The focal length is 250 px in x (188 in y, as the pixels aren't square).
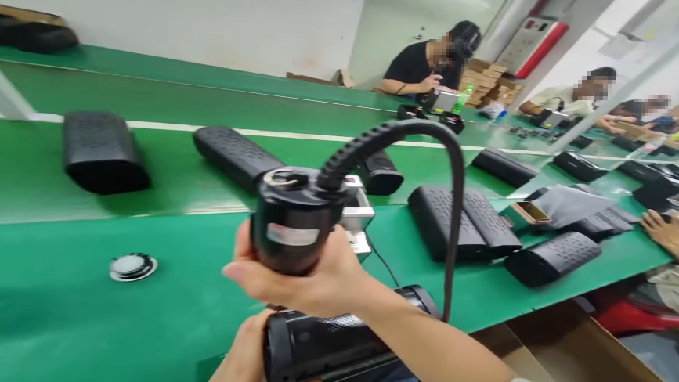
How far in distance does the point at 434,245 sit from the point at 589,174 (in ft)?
4.390

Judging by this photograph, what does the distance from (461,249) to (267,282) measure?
459 mm

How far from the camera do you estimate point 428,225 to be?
20.88 inches

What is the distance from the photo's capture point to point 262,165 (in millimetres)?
530

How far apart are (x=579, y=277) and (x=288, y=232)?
832mm

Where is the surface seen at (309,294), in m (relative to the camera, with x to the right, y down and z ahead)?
(-0.018, 0.084, 0.144)

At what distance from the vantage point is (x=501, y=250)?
50.8 cm

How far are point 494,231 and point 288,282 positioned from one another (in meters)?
0.516

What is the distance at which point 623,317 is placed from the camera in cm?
102.2

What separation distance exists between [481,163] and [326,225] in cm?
104.2

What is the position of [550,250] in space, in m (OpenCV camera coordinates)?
(0.473, 0.175, 0.489)

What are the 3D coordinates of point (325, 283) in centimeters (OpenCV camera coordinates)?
(-0.9, 8.0, 15.4)

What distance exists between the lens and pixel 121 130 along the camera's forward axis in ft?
1.856

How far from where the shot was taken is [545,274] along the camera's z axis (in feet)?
1.535

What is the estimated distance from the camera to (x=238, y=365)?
0.247 m

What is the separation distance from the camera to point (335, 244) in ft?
0.535

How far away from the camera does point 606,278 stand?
0.578 metres

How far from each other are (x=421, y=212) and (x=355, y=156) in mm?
510
